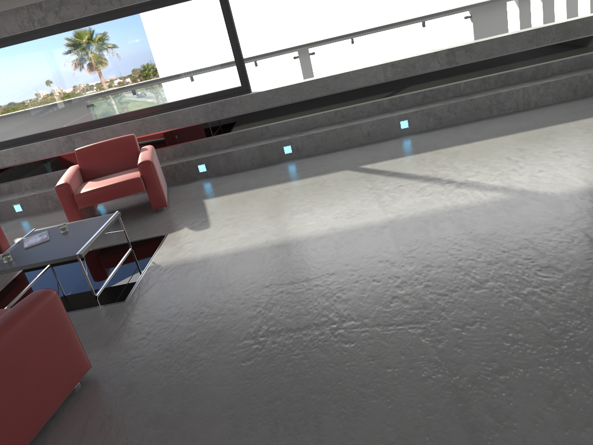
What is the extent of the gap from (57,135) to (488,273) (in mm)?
6725

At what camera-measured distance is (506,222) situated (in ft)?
13.4

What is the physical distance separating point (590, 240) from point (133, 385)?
321 cm

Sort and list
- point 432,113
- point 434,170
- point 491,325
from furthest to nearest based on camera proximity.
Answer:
1. point 432,113
2. point 434,170
3. point 491,325

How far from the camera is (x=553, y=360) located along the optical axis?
260 centimetres

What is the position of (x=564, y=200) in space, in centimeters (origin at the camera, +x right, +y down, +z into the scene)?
(220, -18, 422)

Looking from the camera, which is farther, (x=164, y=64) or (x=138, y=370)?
(x=164, y=64)

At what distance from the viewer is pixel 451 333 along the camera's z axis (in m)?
2.97

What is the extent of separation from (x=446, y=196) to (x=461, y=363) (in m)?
2.39

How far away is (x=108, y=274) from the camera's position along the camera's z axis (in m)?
4.94

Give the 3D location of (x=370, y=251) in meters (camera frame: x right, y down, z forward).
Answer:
(0.60, 0.24, 4.14)

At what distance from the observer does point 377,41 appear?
9358mm

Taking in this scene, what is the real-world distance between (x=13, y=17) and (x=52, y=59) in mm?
690

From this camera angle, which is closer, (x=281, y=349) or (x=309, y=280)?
(x=281, y=349)

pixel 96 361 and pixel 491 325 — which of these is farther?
pixel 96 361

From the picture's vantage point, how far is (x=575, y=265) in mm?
3319

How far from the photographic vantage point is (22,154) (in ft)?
25.4

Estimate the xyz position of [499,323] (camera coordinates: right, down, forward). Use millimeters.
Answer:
(1171, 580, 2963)

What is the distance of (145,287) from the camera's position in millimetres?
4484

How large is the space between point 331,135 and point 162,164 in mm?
2503

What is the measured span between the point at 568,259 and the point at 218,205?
3897 millimetres

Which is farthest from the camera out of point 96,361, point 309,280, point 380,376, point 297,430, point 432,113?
point 432,113

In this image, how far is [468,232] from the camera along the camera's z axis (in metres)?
4.08
